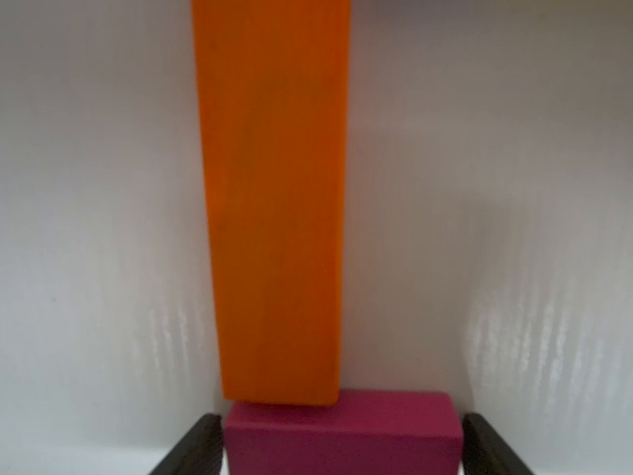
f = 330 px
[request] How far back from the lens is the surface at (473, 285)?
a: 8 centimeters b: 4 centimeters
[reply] a
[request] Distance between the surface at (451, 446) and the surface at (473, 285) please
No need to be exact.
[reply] 4 centimeters
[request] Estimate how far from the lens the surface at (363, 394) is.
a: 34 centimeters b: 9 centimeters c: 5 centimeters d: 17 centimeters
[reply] b
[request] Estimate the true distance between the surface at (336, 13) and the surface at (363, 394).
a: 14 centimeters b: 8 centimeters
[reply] b
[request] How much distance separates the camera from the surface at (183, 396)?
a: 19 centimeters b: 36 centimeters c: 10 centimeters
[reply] c
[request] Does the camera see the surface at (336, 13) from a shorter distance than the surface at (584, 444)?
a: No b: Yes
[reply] b
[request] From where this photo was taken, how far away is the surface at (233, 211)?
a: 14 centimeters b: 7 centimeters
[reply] b
